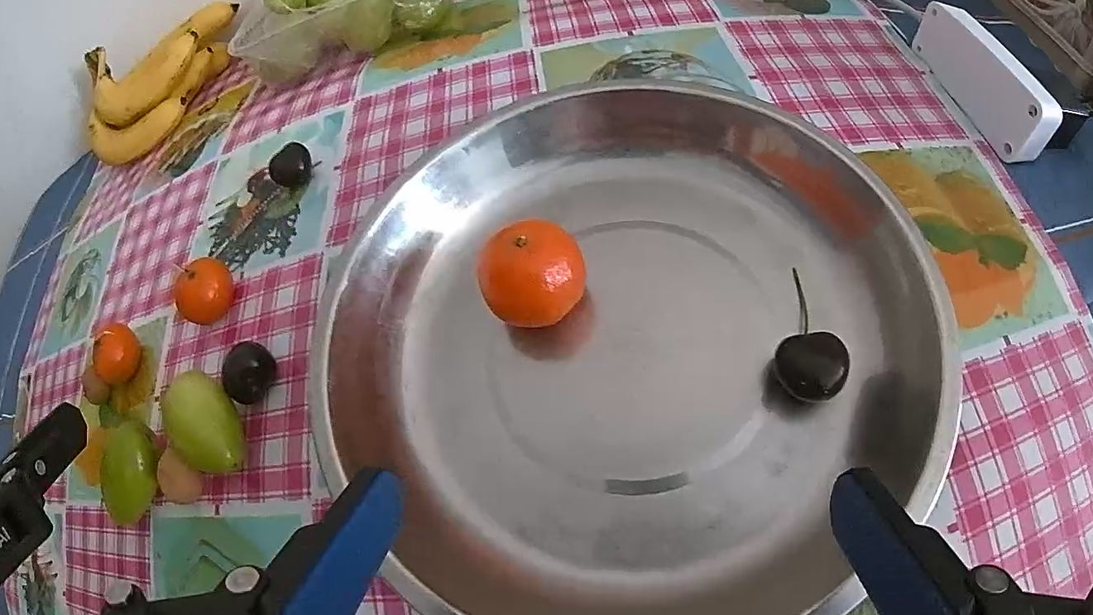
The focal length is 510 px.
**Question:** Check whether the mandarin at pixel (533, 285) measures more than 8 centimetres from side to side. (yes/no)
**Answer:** No

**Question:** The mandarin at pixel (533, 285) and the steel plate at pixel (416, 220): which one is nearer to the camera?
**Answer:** The mandarin

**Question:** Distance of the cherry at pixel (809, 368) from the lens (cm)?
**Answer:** 16.5 centimetres

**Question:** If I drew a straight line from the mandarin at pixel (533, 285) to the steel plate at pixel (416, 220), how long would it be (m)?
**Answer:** 0.072 metres

